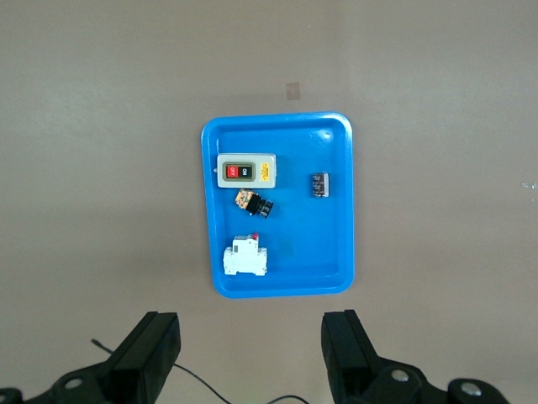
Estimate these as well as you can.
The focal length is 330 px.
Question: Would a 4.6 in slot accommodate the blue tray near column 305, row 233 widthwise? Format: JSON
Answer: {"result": false}

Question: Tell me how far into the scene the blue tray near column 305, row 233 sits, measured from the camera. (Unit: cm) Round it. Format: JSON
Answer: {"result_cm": 63}

